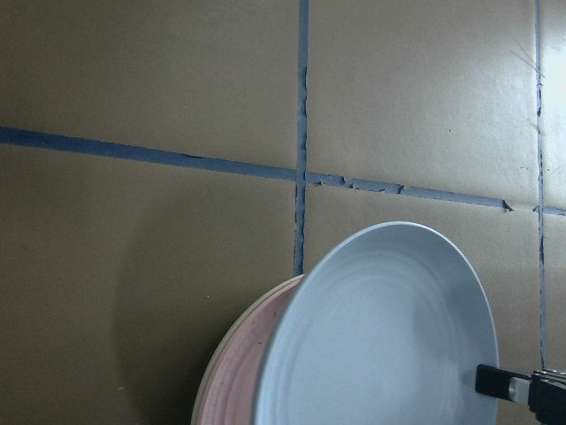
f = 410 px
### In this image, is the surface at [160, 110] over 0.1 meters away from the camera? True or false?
True

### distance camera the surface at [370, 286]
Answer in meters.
The camera is 0.299 meters from the surface at [370, 286].

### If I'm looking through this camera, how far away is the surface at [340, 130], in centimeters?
Close to 38.6 centimeters.

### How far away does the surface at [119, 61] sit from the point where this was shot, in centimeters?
Close to 28.8 centimeters.

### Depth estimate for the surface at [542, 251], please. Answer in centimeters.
The depth is 55.1 centimeters.

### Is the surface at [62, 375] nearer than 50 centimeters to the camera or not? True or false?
True

